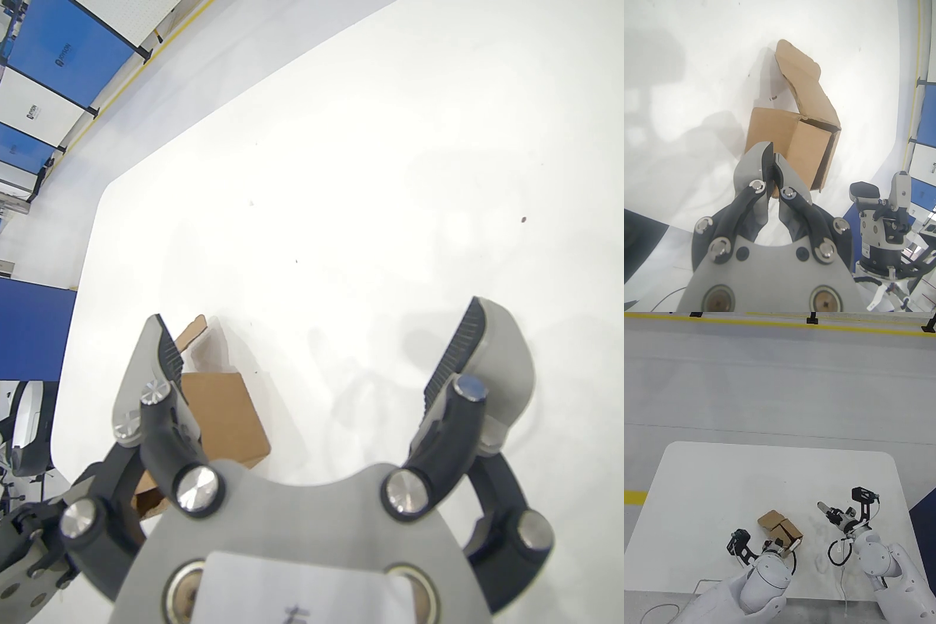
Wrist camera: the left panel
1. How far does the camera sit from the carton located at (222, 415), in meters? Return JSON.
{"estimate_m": 0.222}
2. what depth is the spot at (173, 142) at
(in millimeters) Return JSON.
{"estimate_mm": 463}
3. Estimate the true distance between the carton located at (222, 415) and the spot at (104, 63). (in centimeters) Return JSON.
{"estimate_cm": 477.5}
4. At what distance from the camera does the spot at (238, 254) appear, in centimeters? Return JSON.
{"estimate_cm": 31.3}
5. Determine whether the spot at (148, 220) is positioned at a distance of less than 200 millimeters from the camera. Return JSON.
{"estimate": false}
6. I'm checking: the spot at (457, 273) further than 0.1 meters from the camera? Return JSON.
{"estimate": true}
